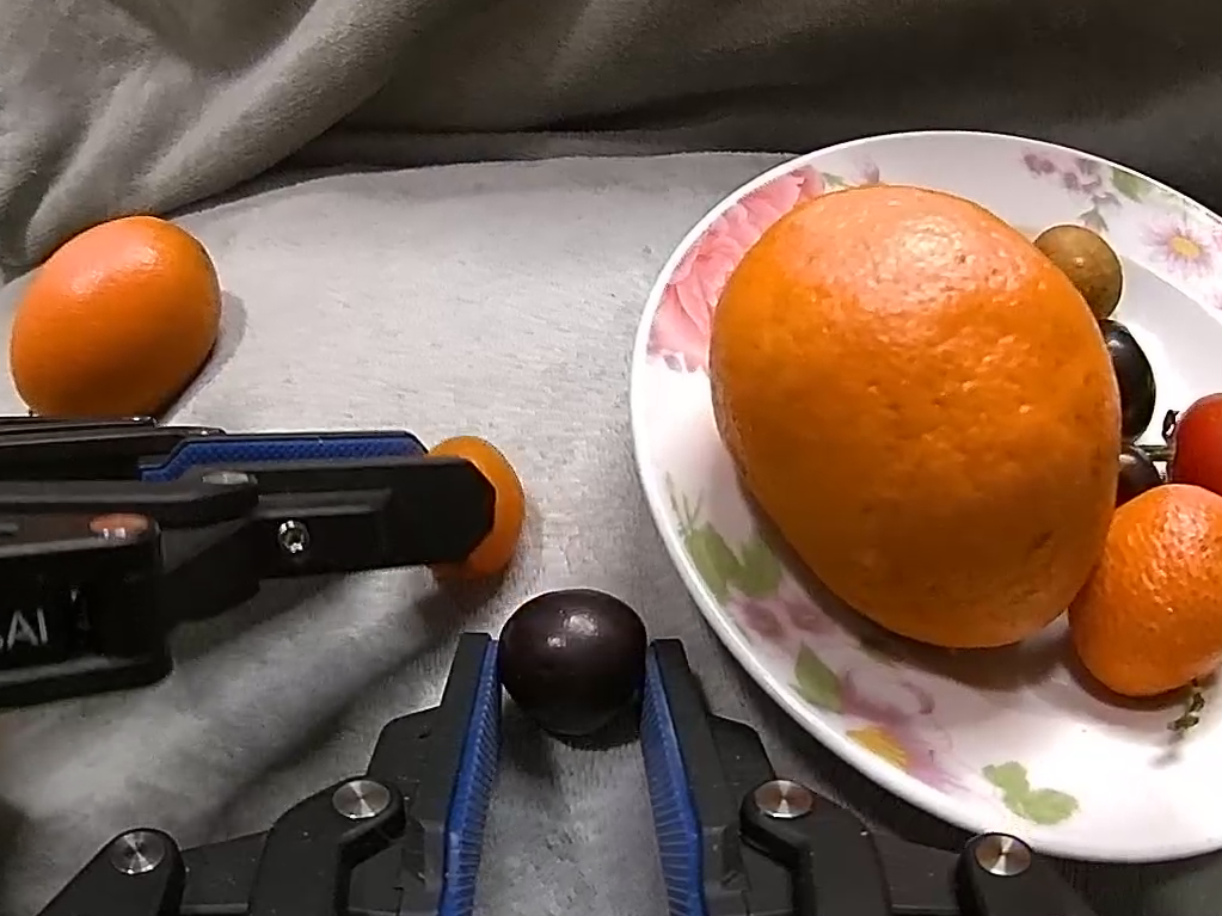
Query: With the big orange at (915, 395) in the right hand and the dark purple fruit at (570, 649) in the left, each pinched across its width, which hand has the smaller gap between its fingers, right arm or left arm?
Result: Left arm
Query: Which would a tape measure from the camera show a smaller reading for, the big orange at (915, 395) or the dark purple fruit at (570, 649)?
Result: The big orange
Query: Does nudging the dark purple fruit at (570, 649) on its left side, as the camera sees it, move it farther or closer, relative to the big orange at (915, 395)?
Result: Closer
Query: In standard pixel coordinates, does the big orange at (915, 395) have a smaller x-coordinate than the dark purple fruit at (570, 649)?
Result: No
